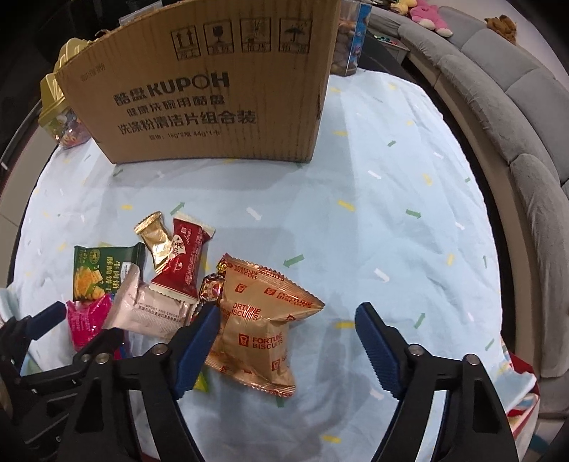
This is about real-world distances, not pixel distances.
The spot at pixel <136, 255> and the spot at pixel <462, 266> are 0.290 m apart.
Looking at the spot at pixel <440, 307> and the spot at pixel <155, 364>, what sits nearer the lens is the spot at pixel <155, 364>.
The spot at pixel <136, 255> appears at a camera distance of 0.145 m.
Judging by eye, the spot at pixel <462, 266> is 0.162 m from the camera.
